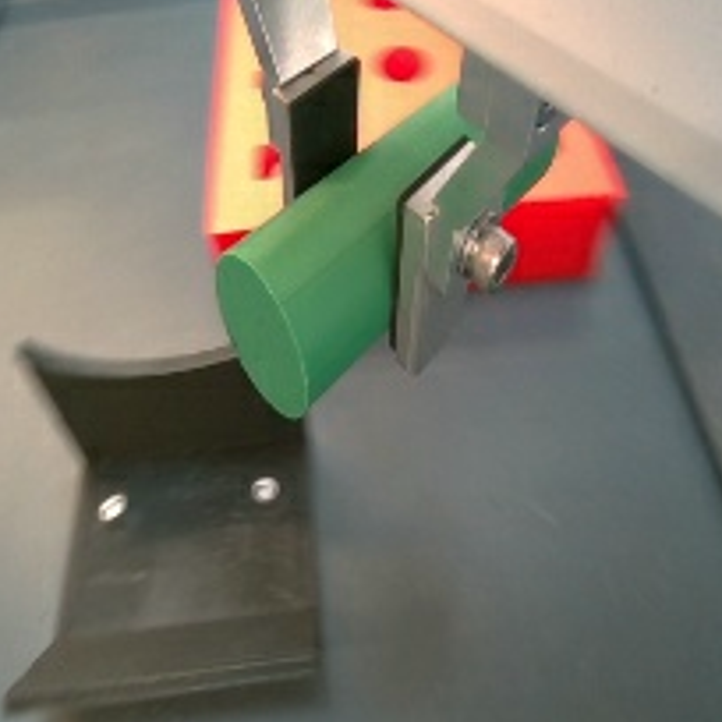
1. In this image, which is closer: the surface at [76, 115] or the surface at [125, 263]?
The surface at [125, 263].
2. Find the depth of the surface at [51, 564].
26.3 cm.
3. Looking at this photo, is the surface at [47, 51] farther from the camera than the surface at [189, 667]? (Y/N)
Y.
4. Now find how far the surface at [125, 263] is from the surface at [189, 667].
22.4 cm.
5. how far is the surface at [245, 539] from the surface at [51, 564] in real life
9.8 cm.
